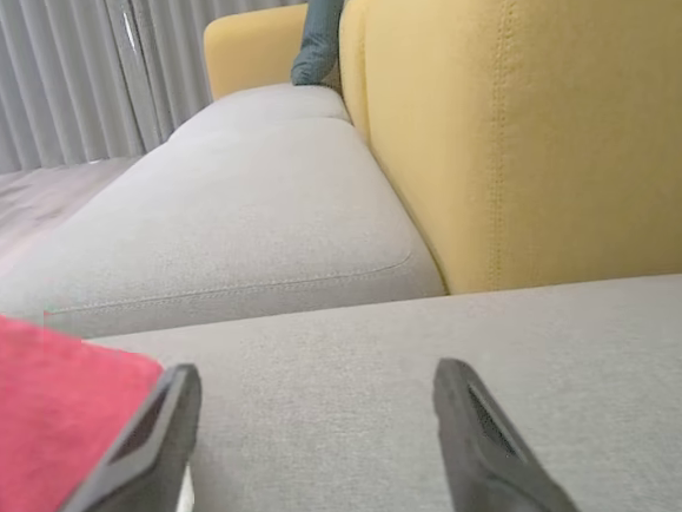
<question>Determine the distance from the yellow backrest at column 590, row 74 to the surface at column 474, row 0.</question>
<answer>about 122 mm</answer>
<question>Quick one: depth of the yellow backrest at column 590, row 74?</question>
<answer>about 514 mm</answer>
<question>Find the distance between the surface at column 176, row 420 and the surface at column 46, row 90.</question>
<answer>about 4111 mm</answer>
